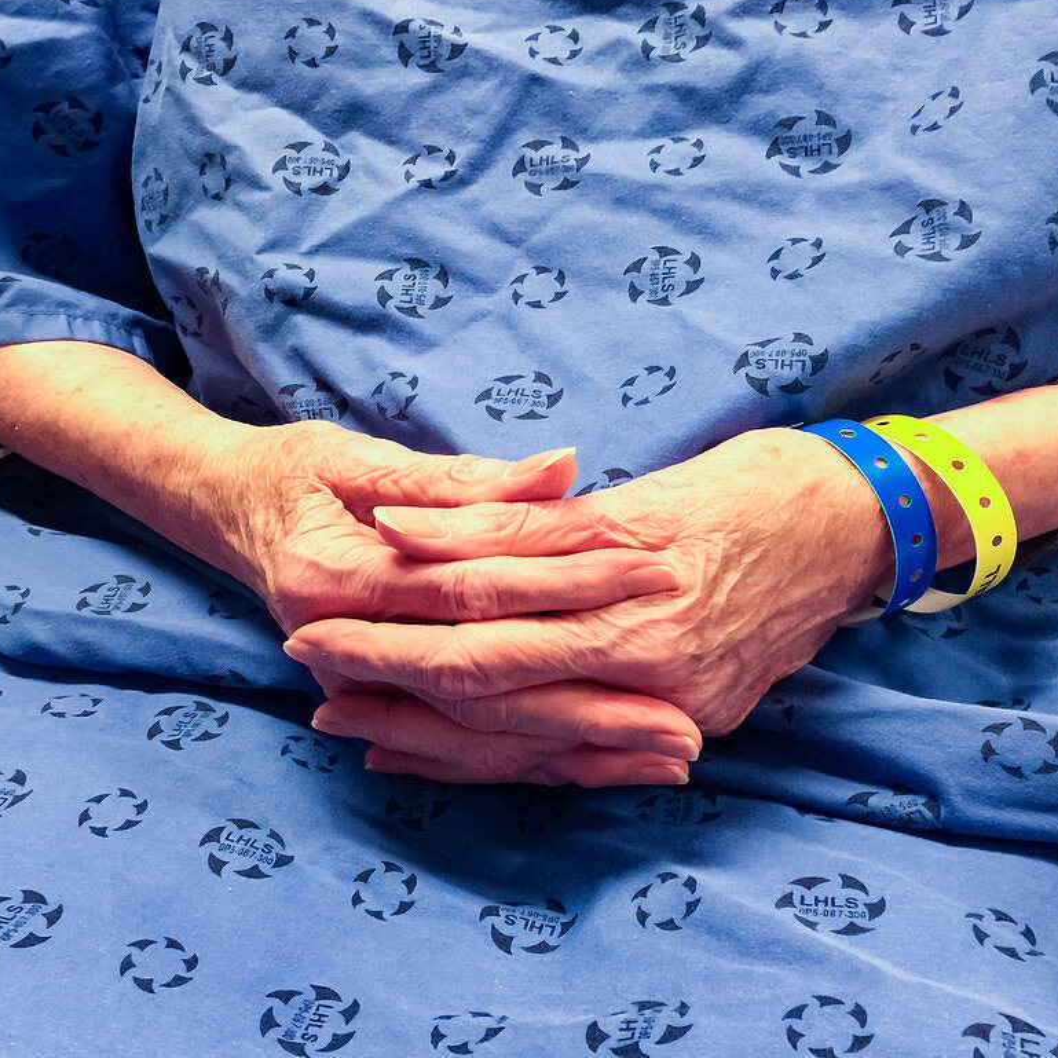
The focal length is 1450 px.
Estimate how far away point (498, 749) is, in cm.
44.6
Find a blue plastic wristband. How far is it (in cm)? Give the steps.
Position in the image: (893, 505)
Edge pixels: (857, 423), (922, 593)
Apparent size = sqrt((922 - 857)**2 + (593 - 423)**2) = 182 px
Physical size ~ 5.6 cm
Depth = focal length * physical size / apparent size = 1450 * 5.6 / 182 = 44.6 cm
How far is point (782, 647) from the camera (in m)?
0.450
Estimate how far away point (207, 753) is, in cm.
48.3
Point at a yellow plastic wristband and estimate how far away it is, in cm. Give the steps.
Position in the image: (967, 497)
Edge pixels: (918, 418), (994, 585)
Apparent size = sqrt((994 - 918)**2 + (585 - 418)**2) = 183 px
Physical size ~ 5.7 cm
Depth = focal length * physical size / apparent size = 1450 * 5.7 / 183 = 45.2 cm
